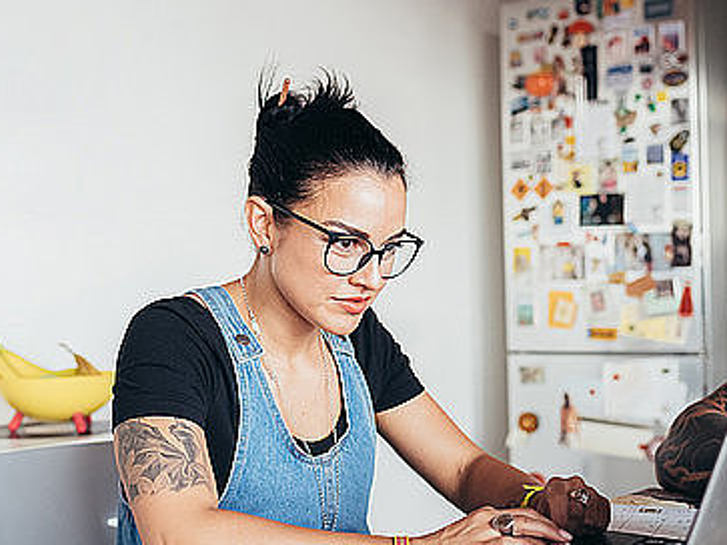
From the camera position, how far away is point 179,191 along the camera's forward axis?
2865mm

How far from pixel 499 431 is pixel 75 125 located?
6.33 ft

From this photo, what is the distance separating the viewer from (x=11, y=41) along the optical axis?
8.27 feet

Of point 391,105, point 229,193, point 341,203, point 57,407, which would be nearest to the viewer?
point 341,203

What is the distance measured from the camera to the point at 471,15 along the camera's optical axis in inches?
153

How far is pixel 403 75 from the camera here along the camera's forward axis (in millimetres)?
3589

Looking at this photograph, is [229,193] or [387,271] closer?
[387,271]

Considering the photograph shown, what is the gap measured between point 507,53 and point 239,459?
247 cm

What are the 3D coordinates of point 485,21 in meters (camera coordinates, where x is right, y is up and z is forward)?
(0.41, 0.86, 3.93)

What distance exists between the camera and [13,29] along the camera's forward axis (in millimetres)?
2525

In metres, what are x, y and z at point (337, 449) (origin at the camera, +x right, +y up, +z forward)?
(-0.03, -0.23, 1.48)

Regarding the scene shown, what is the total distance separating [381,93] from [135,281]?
3.71 ft

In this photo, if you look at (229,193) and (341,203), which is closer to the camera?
(341,203)

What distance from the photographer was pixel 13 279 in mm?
2496

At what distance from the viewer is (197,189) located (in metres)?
2.91

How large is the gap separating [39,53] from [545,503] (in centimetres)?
173

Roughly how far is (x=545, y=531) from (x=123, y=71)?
6.26ft

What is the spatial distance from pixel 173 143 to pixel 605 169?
1294 mm

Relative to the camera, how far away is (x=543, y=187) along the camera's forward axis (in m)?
3.49

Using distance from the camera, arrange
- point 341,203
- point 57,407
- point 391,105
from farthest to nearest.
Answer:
1. point 391,105
2. point 57,407
3. point 341,203

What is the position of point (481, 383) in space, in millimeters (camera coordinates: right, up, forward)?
(398, -377, 3864)

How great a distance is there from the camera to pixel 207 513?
1.17 meters
